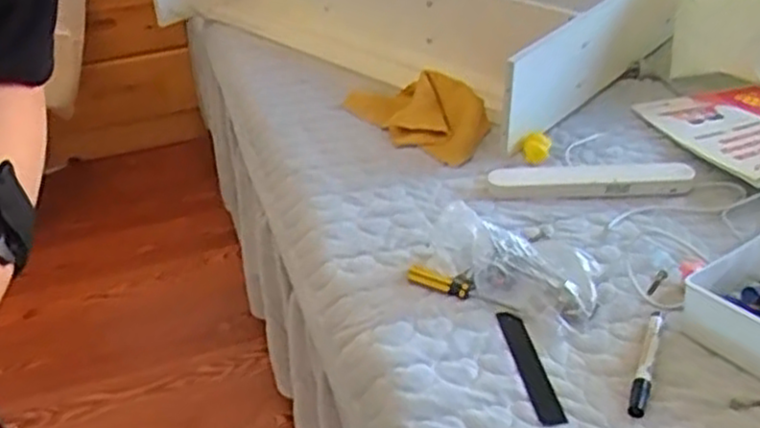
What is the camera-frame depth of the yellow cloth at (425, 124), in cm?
110.5
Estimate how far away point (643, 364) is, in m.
0.682
